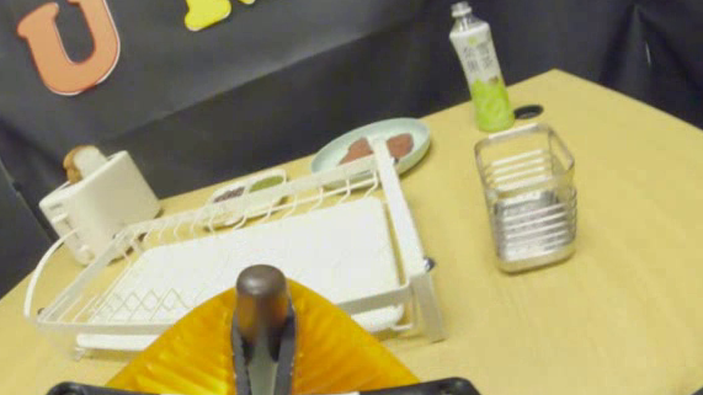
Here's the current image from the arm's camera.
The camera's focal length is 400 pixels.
Could you work out the distance between the green bottle at 482,69 and the orange ribbed plate at 326,352? In cm, please.

52.2 cm

Of the orange ribbed plate at 326,352 and the green bottle at 482,69, which one is farther from the camera?

the green bottle

Tell me how far into the scene the white boxy appliance at 99,201 sits, measured from the camera. In cm, please.

56.5 cm

Need depth of point 288,126 from the camera. In cm, please.

85.6 cm

What's the camera's distance to the small dark cap at 528,111? In cm, please.

60.4 cm

Camera-to-point 467,32 range? In cm, please.

49.5 cm

Let me check the distance from the small dark cap at 528,111 to the white boxy appliance at 99,201. In cm, please.

73.7 cm

Which lies at the greater depth: point 403,174 or point 575,250?

point 403,174

